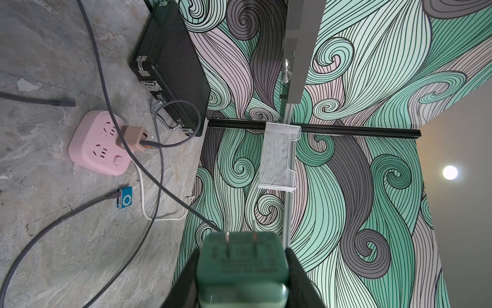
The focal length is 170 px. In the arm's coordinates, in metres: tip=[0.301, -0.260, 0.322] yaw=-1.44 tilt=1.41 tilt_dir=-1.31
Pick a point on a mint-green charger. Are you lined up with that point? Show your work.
Mint-green charger: pixel (241, 272)
Spot straight below the gripper: left of the picture
Error right in the picture ≈ -0.020 m (measured in the arm's xy plane; from this camera angle, the point appears right of the landing spot)
Error up in the picture ≈ 0.015 m
Picture right, in the arm's axes = (cos(yaw), sin(yaw)) = (cos(-1.44), sin(-1.44)) = (0.130, -0.991)
Picture up, in the arm's axes = (-sin(yaw), cos(yaw)) = (0.991, 0.130)
Move = error right × picture right + error up × picture up = -0.020 × (0.130, -0.991) + 0.015 × (0.991, 0.130) = (0.012, 0.022) m
New position = tip + move = (0.301, -0.260) + (0.012, 0.022) = (0.313, -0.238) m
Distance to move = √(0.012² + 0.022²) = 0.025 m
Lined up (within 0.02 m)? 0.025 ≥ 0.02, so no
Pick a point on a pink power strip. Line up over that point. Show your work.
Pink power strip: pixel (98, 144)
Spot straight below the gripper: left of the picture
Error right in the picture ≈ 0.170 m
Error up in the picture ≈ 0.003 m
Picture right, in the arm's axes = (cos(yaw), sin(yaw)) = (cos(-1.44), sin(-1.44)) = (0.130, -0.991)
Picture up, in the arm's axes = (-sin(yaw), cos(yaw)) = (0.991, 0.130)
Move = error right × picture right + error up × picture up = 0.170 × (0.130, -0.991) + 0.003 × (0.991, 0.130) = (0.025, -0.168) m
New position = tip + move = (0.301, -0.260) + (0.025, -0.168) = (0.326, -0.428) m
Distance to move = √(0.025² + (-0.168)²) = 0.170 m
Lined up before moving (within 0.02 m)? 0.170 ≥ 0.02, so no
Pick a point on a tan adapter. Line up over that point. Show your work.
Tan adapter: pixel (133, 138)
Spot straight below the gripper: left of the picture
Error right in the picture ≈ 0.206 m
Error up in the picture ≈ 0.004 m
Picture right, in the arm's axes = (cos(yaw), sin(yaw)) = (cos(-1.44), sin(-1.44)) = (0.130, -0.991)
Picture up, in the arm's axes = (-sin(yaw), cos(yaw)) = (0.991, 0.130)
Move = error right × picture right + error up × picture up = 0.206 × (0.130, -0.991) + 0.004 × (0.991, 0.130) = (0.031, -0.204) m
New position = tip + move = (0.301, -0.260) + (0.031, -0.204) = (0.332, -0.464) m
Distance to move = √(0.031² + (-0.204)²) = 0.206 m
Lined up before moving (within 0.02 m)? 0.206 ≥ 0.02, so no
